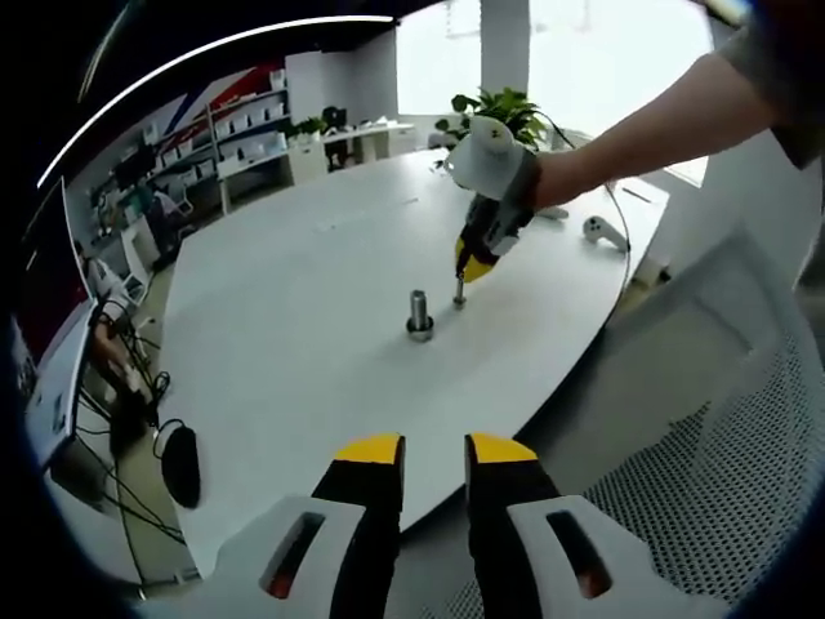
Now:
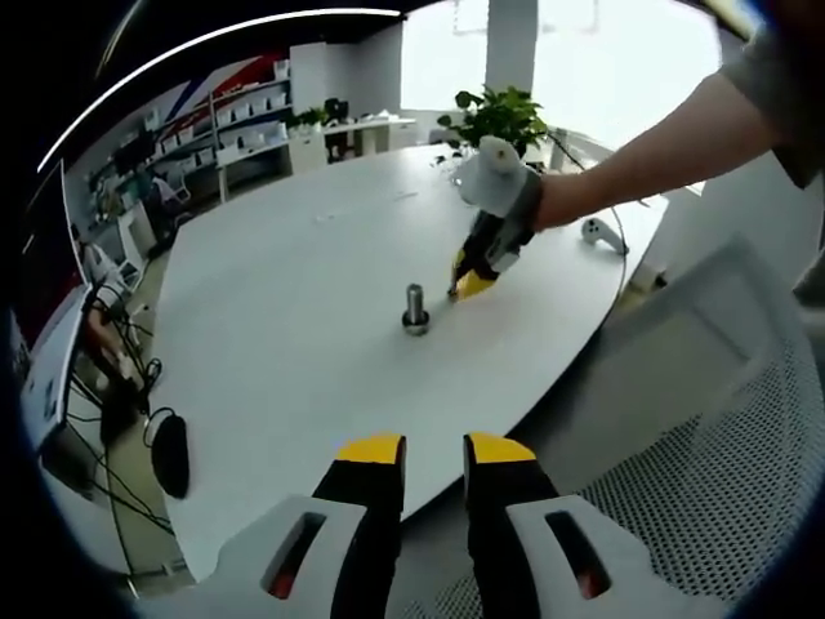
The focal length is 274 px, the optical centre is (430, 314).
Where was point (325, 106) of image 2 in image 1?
[323, 114]
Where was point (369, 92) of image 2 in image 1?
[366, 99]
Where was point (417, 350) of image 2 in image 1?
[421, 356]
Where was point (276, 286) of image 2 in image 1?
[280, 297]
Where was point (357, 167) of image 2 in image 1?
[358, 174]
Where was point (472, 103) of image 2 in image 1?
[468, 106]
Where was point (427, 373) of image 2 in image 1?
[431, 378]
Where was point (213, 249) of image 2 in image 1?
[216, 261]
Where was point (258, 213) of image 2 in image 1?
[260, 224]
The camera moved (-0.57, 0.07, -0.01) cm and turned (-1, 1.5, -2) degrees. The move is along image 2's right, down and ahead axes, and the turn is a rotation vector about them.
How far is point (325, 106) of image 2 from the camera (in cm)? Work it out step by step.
Same point in image 1: (323, 114)
Lens distortion: too large to triangulate
Depth by eye ≈ 281.5 cm
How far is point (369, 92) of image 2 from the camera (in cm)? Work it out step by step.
Same point in image 1: (366, 99)
Lens distortion: too large to triangulate
Depth by eye ≈ 351.5 cm
